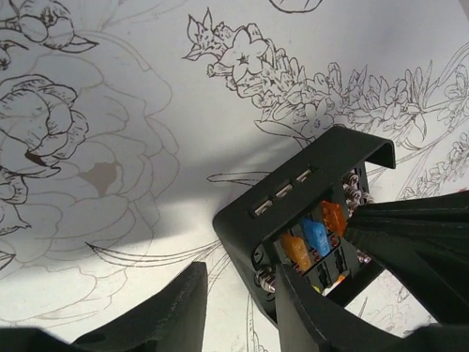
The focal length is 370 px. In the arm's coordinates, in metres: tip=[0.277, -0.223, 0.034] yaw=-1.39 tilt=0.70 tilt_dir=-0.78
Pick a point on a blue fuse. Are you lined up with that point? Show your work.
Blue fuse: pixel (315, 234)
Going straight down, the gripper lands at: (195, 239)
Offset right in the picture ≈ 0.043 m
Offset up in the picture ≈ 0.004 m
Picture right, in the arm's axes = (cos(yaw), sin(yaw)) = (cos(-1.39), sin(-1.39)) = (0.180, -0.984)
Picture up, in the arm's axes = (-sin(yaw), cos(yaw)) = (0.984, 0.180)
Move = offset right × picture right + offset up × picture up = 0.043 × (0.180, -0.984) + 0.004 × (0.984, 0.180) = (0.012, -0.042) m
Goal = tip + move = (0.277, -0.223) + (0.012, -0.042) = (0.289, -0.265) m
Length of the move = √(0.012² + (-0.042)²) = 0.044 m
Lined up (within 0.02 m)? 0.044 ≥ 0.02, so no
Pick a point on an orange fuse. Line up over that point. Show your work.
Orange fuse: pixel (334, 220)
Going straight down, the gripper lands at: (195, 239)
Offset right in the picture ≈ 0.057 m
Offset up in the picture ≈ 0.006 m
Picture right, in the arm's axes = (cos(yaw), sin(yaw)) = (cos(-1.39), sin(-1.39)) = (0.180, -0.984)
Picture up, in the arm's axes = (-sin(yaw), cos(yaw)) = (0.984, 0.180)
Move = offset right × picture right + offset up × picture up = 0.057 × (0.180, -0.984) + 0.006 × (0.984, 0.180) = (0.016, -0.055) m
Goal = tip + move = (0.277, -0.223) + (0.016, -0.055) = (0.293, -0.278) m
Length of the move = √(0.016² + (-0.055)²) = 0.057 m
Already lined up (within 0.02 m)? 0.057 ≥ 0.02, so no
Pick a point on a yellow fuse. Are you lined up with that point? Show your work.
Yellow fuse: pixel (295, 247)
Going straight down, the gripper lands at: (195, 239)
Offset right in the picture ≈ 0.031 m
Offset up in the picture ≈ 0.001 m
Picture right, in the arm's axes = (cos(yaw), sin(yaw)) = (cos(-1.39), sin(-1.39)) = (0.180, -0.984)
Picture up, in the arm's axes = (-sin(yaw), cos(yaw)) = (0.984, 0.180)
Move = offset right × picture right + offset up × picture up = 0.031 × (0.180, -0.984) + 0.001 × (0.984, 0.180) = (0.007, -0.030) m
Goal = tip + move = (0.277, -0.223) + (0.007, -0.030) = (0.284, -0.253) m
Length of the move = √(0.007² + (-0.030)²) = 0.031 m
Lined up (within 0.02 m)? 0.031 ≥ 0.02, so no
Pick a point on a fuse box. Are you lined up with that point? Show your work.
Fuse box: pixel (288, 220)
Going straight down, the gripper lands at: (195, 239)
Offset right in the picture ≈ 0.026 m
Offset up in the picture ≈ 0.017 m
Picture right, in the arm's axes = (cos(yaw), sin(yaw)) = (cos(-1.39), sin(-1.39)) = (0.180, -0.984)
Picture up, in the arm's axes = (-sin(yaw), cos(yaw)) = (0.984, 0.180)
Move = offset right × picture right + offset up × picture up = 0.026 × (0.180, -0.984) + 0.017 × (0.984, 0.180) = (0.021, -0.023) m
Goal = tip + move = (0.277, -0.223) + (0.021, -0.023) = (0.298, -0.246) m
Length of the move = √(0.021² + (-0.023)²) = 0.031 m
Lined up (within 0.02 m)? 0.031 ≥ 0.02, so no
